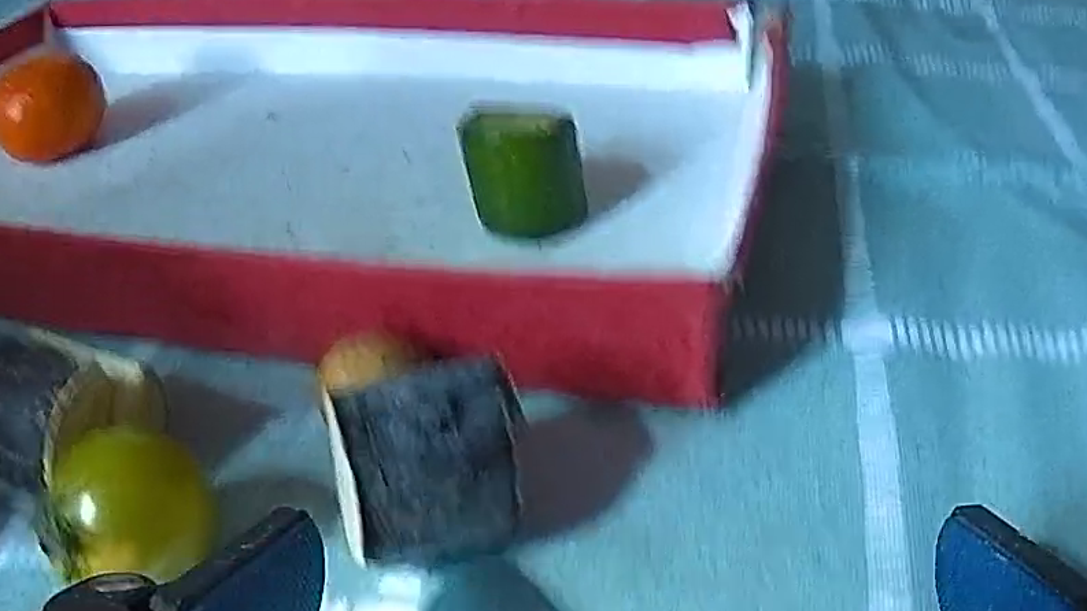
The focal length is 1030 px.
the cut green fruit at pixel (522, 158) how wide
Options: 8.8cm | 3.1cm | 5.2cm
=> 3.1cm
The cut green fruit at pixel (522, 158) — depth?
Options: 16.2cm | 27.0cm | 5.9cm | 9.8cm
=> 27.0cm
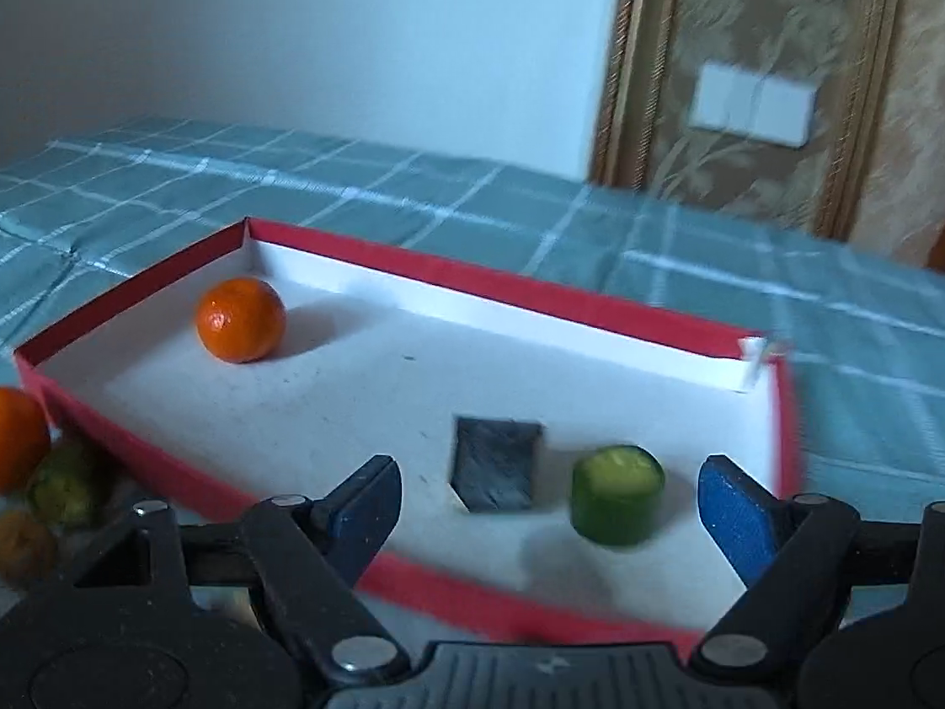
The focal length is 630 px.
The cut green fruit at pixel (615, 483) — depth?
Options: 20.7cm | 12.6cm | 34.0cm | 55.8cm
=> 20.7cm
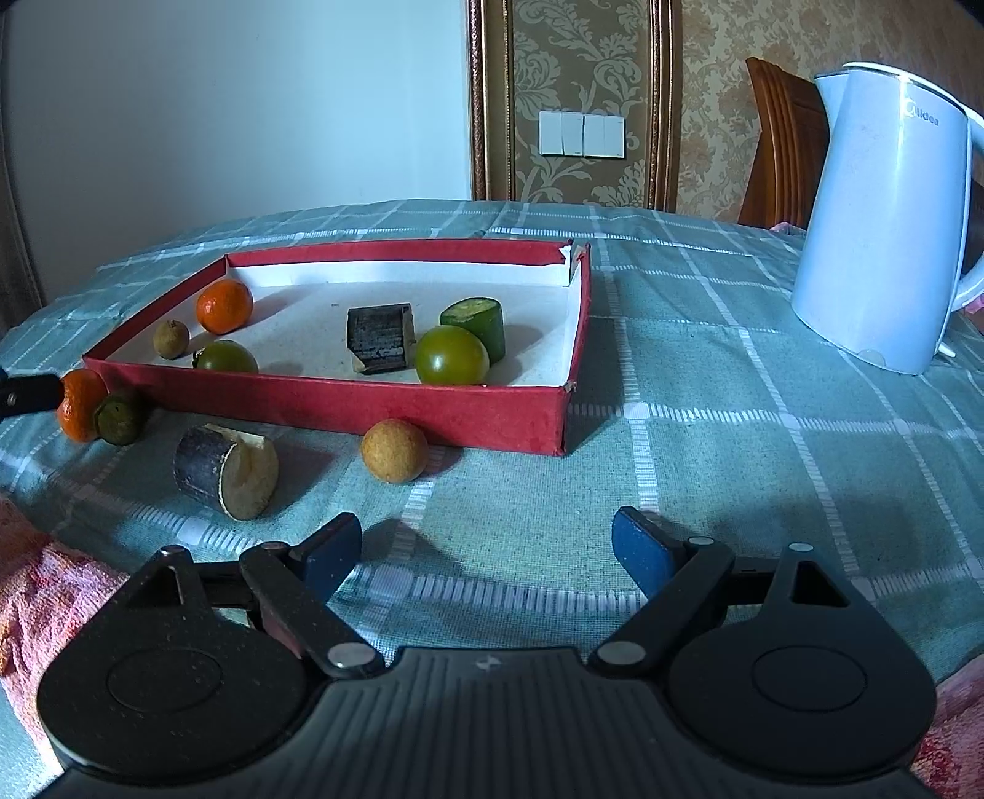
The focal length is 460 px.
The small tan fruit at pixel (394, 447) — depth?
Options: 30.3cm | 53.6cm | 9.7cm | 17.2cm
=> 17.2cm
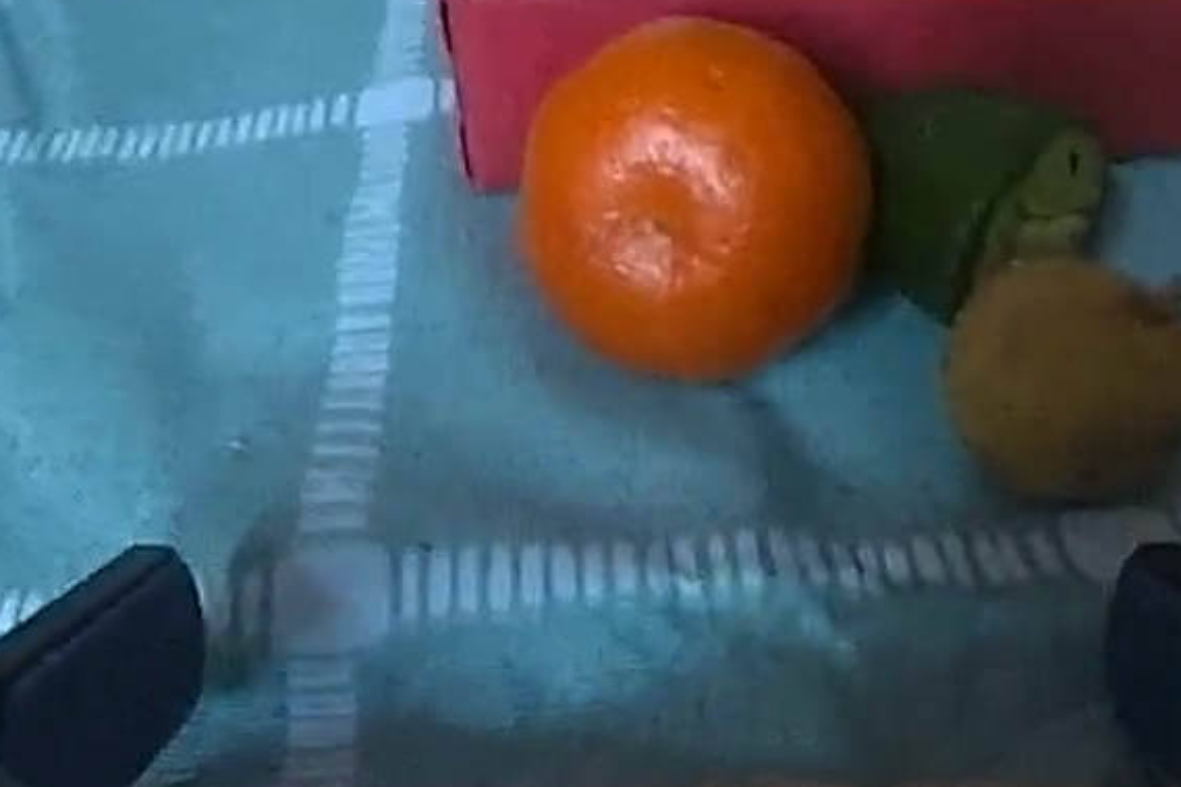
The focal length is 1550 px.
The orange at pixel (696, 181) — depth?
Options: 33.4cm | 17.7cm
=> 17.7cm
